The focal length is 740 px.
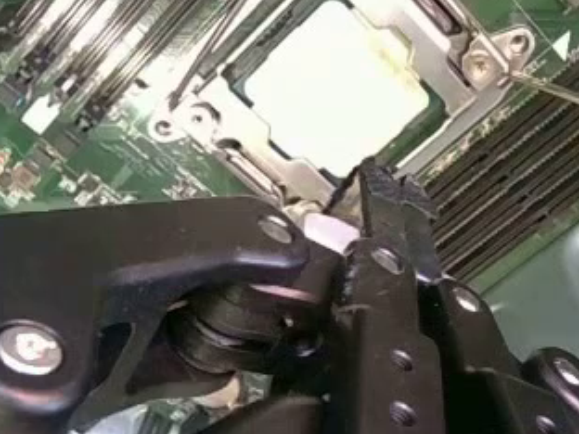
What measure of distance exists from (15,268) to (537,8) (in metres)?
0.175

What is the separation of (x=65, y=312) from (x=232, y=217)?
0.038m

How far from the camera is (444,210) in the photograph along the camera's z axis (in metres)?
0.240

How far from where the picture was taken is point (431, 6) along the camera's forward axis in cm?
20.5

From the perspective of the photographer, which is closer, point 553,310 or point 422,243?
point 422,243

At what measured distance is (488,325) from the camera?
121mm

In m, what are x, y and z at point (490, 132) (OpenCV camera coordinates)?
(0.062, -0.026, 0.226)

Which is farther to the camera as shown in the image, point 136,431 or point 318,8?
point 136,431

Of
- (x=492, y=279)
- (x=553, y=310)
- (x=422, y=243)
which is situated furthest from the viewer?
(x=492, y=279)

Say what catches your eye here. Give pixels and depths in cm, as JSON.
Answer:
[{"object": "cpu", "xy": [334, 84], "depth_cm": 21.4}]

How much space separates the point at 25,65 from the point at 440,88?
0.117m

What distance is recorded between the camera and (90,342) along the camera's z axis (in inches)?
2.95

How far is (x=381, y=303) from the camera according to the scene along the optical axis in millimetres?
109

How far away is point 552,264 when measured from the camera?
0.791 ft

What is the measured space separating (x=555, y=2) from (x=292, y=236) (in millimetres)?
135

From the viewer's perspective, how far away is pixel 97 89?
223 mm

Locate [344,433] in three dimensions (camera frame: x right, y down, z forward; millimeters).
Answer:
(6, 22, 75)

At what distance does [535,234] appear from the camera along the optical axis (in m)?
0.243
